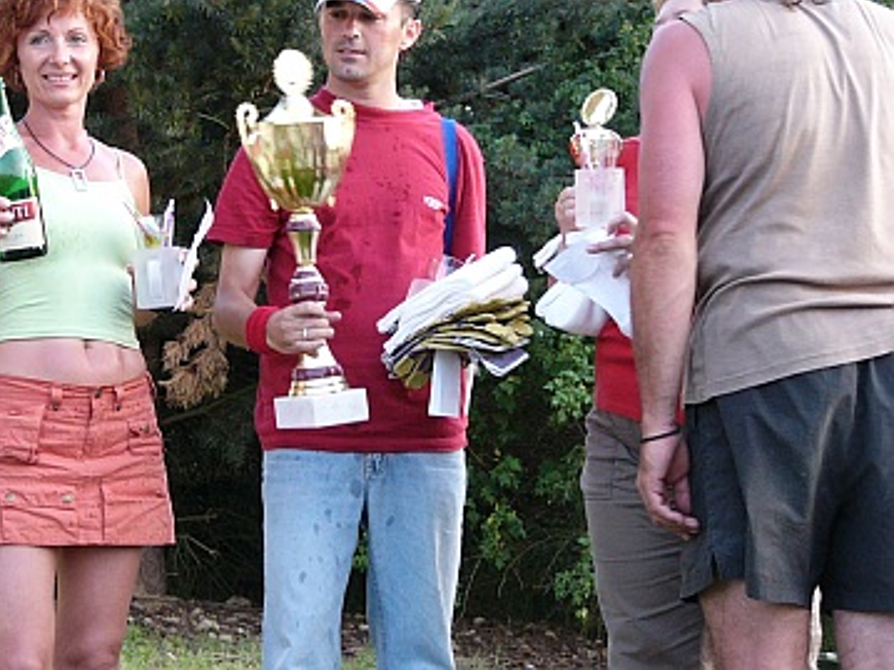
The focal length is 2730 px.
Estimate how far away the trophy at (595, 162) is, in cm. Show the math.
Endpoints: (595, 90), (601, 231)
True size ≈ 23.5 cm
Size in the image = √((601 - 595)² + (231 - 90)²) = 141 px
Depth = focal length · true size / size in the image = 2730 · 23.5 / 141 = 455.0 cm
